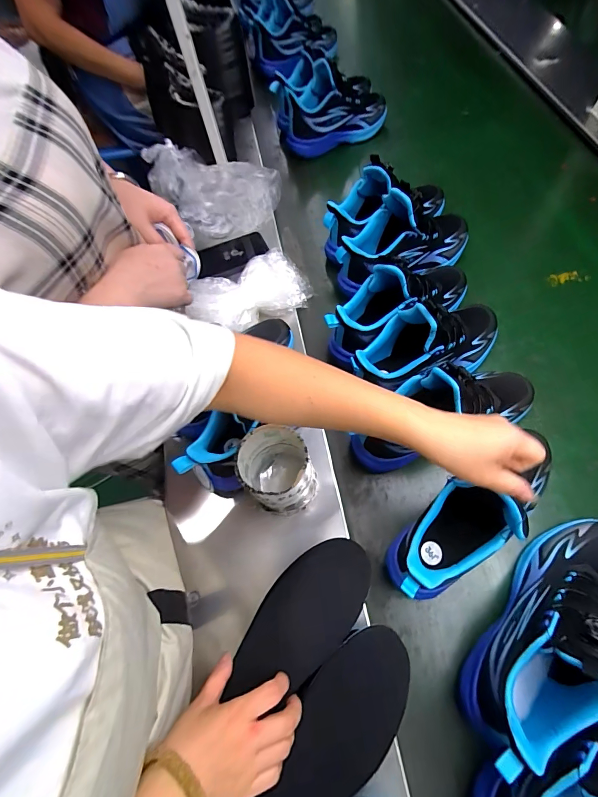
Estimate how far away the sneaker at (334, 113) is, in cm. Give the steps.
Edges: (275, 106), (386, 106)
Real size across the line of sight: about 26.4 cm
Size in the image = 386 - 275 = 111 px
Focal length: about 360 px
Depth = focal length * real size / size in the image = 360 * 26.4 / 111 = 85.6 cm
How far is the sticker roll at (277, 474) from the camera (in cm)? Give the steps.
Edges: (277, 426), (277, 513)
Real size across the line of sight: about 10.9 cm
Size in the image = 513 - 426 = 87 px
Depth = focal length * real size / size in the image = 360 * 10.9 / 87 = 45.1 cm
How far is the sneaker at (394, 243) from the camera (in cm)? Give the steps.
Edges: (337, 275), (468, 233)
Real size across the line of sight: about 24.5 cm
Size in the image = sqrt((468 - 337)^2 + (275 - 233)^2) = 138 px
Depth = focal length * real size / size in the image = 360 * 24.5 / 138 = 63.9 cm
